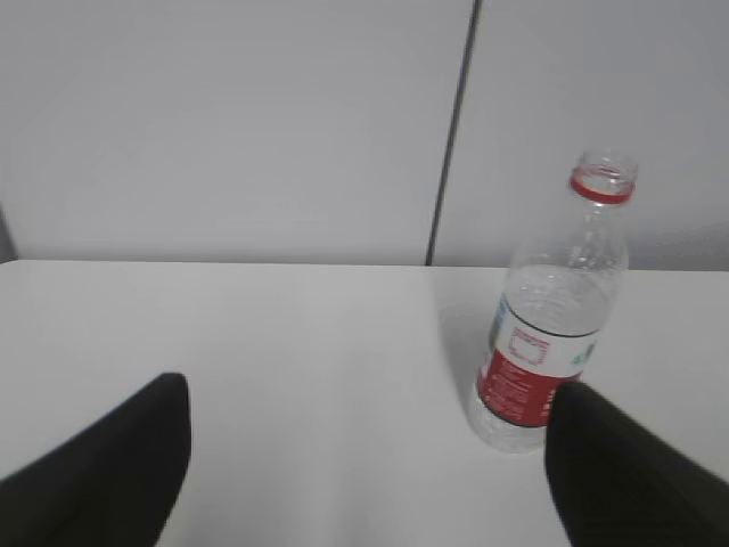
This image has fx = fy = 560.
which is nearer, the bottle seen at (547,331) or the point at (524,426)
the bottle seen at (547,331)
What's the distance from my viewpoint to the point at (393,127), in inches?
Estimated at 20.2 in.
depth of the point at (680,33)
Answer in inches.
That's 18.9 in.
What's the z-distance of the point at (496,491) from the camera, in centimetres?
Its depth is about 35.0 cm.
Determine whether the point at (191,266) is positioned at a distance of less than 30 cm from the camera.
No
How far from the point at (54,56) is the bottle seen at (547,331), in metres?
It comes to 0.432 m.
